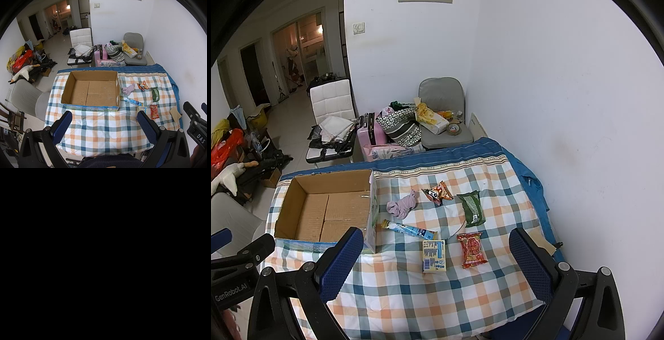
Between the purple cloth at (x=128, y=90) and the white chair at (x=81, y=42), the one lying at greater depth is the white chair.
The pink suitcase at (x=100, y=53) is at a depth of 119.8 centimeters.
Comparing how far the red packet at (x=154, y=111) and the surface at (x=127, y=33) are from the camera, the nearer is the red packet at (x=154, y=111).
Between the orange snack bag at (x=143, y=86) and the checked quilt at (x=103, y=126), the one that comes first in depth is the checked quilt.
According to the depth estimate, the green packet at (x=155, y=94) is 50.6 centimeters from the camera.
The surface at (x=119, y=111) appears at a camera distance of 47.9 centimeters.
